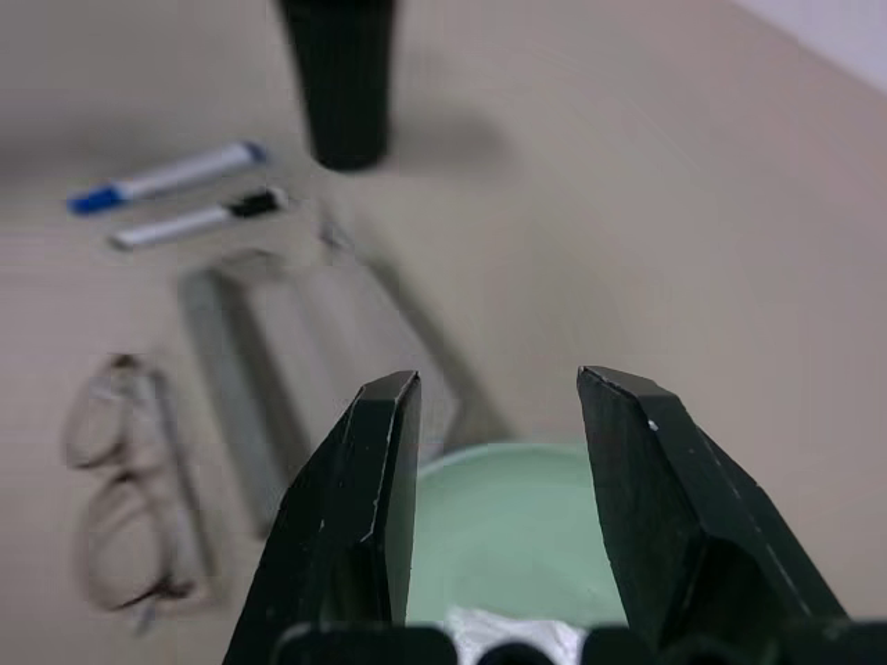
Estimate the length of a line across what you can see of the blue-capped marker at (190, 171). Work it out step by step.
Physical size ≈ 12.7 cm
Opposite edges: (71, 210), (261, 149)
Size in pixels = √((261 − 71)² + (210 − 149)²) = 200 px
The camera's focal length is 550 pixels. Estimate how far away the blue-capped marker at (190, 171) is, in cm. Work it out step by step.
Distance = focal length × physical size / size in pixels = 550 × 12.7 / 200 = 34.9 cm
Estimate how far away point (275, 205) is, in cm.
34.8
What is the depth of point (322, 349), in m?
0.292
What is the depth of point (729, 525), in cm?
6.0
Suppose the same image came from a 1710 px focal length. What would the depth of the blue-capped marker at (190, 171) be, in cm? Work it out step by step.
Distance = focal length × physical size / size in pixels = 1710 × 12.7 / 200 = 108.6 cm
